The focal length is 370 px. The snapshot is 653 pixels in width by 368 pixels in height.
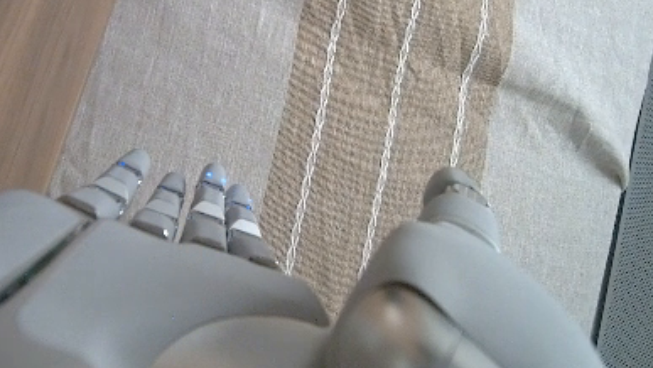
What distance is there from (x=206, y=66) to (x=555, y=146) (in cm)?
55.1

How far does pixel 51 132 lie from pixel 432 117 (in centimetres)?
50.2

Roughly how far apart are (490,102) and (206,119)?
42.8cm

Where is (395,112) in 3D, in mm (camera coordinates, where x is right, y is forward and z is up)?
(95, 563, 98)

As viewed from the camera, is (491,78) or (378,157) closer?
(378,157)

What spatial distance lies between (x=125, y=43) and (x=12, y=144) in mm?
196

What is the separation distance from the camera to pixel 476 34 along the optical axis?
0.591 meters

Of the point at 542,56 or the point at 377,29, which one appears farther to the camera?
the point at 542,56

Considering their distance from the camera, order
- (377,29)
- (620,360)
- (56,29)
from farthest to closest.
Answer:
(620,360) > (377,29) > (56,29)

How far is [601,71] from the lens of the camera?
2.226ft

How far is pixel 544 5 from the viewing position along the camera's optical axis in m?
0.639

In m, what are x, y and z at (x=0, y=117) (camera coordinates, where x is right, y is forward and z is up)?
(-0.255, 0.253, 0.047)

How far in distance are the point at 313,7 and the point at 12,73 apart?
0.378 metres

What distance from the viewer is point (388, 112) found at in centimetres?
56.0

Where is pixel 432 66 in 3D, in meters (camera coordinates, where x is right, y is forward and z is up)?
(0.152, 0.581, 0.162)

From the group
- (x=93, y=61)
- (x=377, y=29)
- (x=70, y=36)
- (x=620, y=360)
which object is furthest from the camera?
(x=620, y=360)

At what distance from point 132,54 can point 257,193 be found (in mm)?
229

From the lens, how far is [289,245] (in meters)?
0.509

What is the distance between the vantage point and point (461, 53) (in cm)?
59.0

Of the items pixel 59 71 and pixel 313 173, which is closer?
pixel 59 71

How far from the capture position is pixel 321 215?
0.526 meters

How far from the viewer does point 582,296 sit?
682 mm

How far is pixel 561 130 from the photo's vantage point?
0.655 metres
